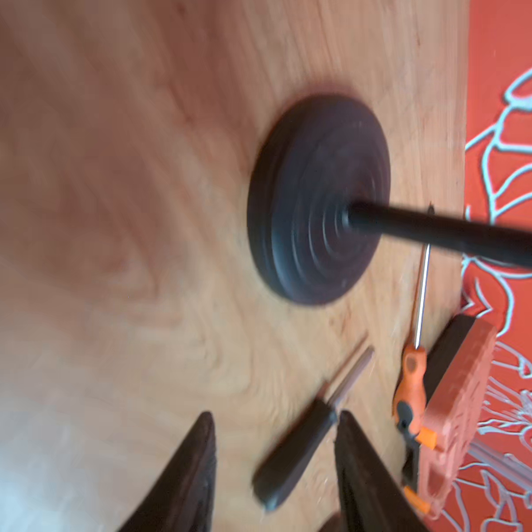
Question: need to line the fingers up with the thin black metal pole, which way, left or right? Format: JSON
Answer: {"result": "right"}

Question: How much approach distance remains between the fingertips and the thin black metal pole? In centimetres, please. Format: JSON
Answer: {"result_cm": 4.5}

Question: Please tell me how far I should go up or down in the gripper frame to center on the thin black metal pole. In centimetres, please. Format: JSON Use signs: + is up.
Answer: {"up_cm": 4.0}

